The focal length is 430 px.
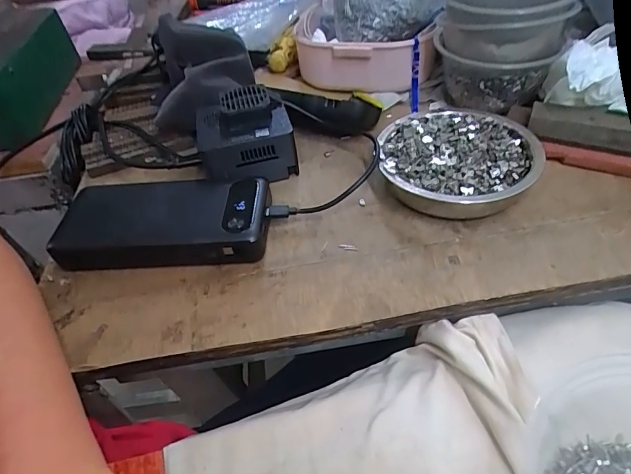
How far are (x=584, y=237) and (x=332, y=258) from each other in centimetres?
17.4

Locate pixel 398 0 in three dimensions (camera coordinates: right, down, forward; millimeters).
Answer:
(76, -216, 393)

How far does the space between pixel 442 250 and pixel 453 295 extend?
0.039 m

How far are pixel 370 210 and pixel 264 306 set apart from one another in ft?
0.375

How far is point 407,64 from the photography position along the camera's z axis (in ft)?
1.344

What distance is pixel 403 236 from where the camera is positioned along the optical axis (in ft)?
1.021

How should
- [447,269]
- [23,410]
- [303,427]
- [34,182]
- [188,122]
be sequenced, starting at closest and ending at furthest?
[23,410] → [303,427] → [447,269] → [188,122] → [34,182]

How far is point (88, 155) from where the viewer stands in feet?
1.340

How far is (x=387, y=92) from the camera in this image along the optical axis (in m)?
0.435

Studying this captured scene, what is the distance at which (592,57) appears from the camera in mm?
318

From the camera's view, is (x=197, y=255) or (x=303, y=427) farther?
(x=197, y=255)

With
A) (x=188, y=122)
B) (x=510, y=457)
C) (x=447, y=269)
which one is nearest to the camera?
(x=510, y=457)

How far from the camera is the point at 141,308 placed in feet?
0.956

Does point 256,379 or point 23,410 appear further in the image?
point 256,379

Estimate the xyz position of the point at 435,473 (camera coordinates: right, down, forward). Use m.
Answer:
(0.064, 0.126, 0.230)

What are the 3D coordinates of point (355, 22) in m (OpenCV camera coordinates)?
(0.038, -0.204, 0.410)

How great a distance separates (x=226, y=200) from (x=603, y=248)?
10.36 inches

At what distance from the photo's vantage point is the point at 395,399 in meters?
0.263

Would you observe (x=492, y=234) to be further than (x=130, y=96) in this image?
No

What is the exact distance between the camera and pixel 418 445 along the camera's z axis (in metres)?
0.241

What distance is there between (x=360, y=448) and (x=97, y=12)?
3.836 feet

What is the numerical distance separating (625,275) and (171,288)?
0.986ft

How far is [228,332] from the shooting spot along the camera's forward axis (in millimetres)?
272
